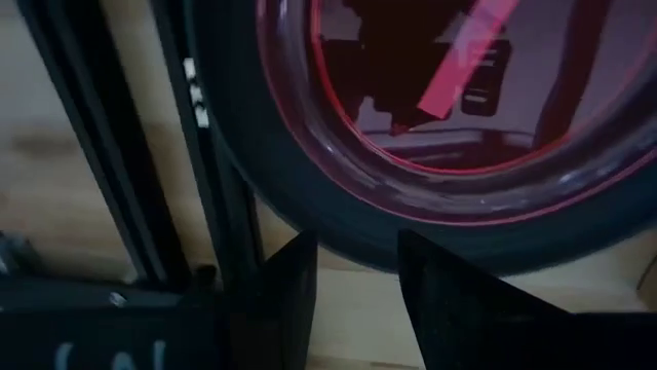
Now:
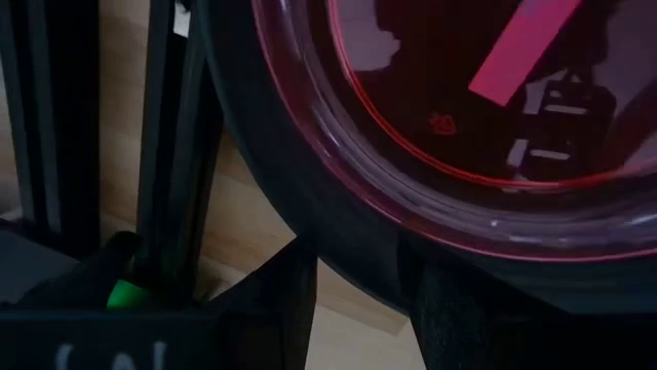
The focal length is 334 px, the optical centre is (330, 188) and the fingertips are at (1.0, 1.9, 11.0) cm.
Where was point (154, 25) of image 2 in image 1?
[184, 122]
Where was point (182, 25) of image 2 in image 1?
[203, 120]
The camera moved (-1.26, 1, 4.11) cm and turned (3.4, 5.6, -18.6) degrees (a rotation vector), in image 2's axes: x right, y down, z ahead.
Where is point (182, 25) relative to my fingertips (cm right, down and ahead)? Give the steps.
In image 1: (203, 120)
Lens distortion: small
With the camera's turn undone = (203, 120) rotated by (-3.4, -5.6, 18.6) degrees = (193, 95)
Shift in y = 95 − 25 = 70 px
Pixels from centre = 95 − 188 = -93 px
Depth = (focal length × move down − pixels from centre × move ahead) / shift = (334 × 1 − (-93) × 4.11) / 70 = (334 − (-382.23)) / 70 = 716.23 / 70 = 10.2 cm
Right of the camera = (x − centre x) × depth / focal length = (182 − 330) × 10.2 / 334 = -4.5 cm
Down from the camera = (y − centre y) × depth / focal length = (25 − 188) × 10.2 / 334 = -5.0 cm
From the fingertips = (right, down, depth) − fingertips = (-4.5, -5.0, 10.2) − (1.0, 1.9, 11.0) = (-5.5, -6.9, -0.8) cm
Is that point where the fingertips would close? no
